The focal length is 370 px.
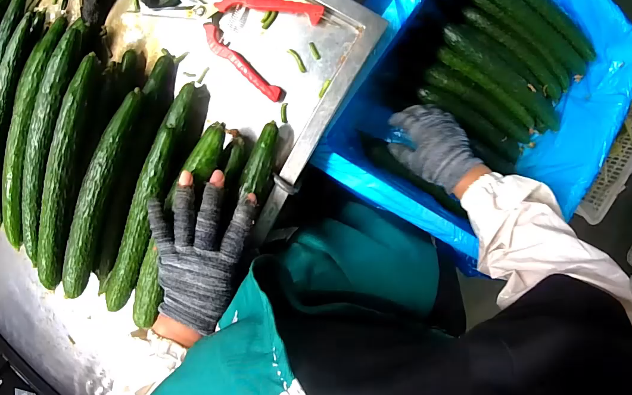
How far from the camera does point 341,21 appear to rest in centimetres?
35.6

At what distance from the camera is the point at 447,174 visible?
422 millimetres

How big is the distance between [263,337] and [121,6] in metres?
0.42

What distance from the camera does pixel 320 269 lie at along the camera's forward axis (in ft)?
1.20

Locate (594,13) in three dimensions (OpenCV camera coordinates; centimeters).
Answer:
(40.7, -27.8, 37.7)

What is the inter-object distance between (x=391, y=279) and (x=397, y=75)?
1.143 feet

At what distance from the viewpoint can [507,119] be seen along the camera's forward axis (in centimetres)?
53.1

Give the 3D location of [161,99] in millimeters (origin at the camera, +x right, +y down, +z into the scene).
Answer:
(-175, -105, 372)

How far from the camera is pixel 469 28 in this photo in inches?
19.60

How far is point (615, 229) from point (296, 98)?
1.67 metres

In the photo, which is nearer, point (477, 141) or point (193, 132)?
point (193, 132)

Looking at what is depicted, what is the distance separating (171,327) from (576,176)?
54.5 cm

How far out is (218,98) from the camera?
395 mm

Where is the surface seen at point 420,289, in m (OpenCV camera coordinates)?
(0.102, 0.093, 0.348)

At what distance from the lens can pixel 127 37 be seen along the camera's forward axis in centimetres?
37.7

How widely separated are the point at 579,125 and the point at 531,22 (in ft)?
0.61

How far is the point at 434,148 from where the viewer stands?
42.4cm

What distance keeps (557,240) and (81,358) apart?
0.74m

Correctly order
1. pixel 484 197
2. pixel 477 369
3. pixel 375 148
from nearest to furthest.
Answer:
pixel 477 369, pixel 484 197, pixel 375 148

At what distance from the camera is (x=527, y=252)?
328mm

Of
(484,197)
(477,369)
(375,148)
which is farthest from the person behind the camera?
(375,148)

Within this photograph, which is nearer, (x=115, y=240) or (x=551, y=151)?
(x=115, y=240)
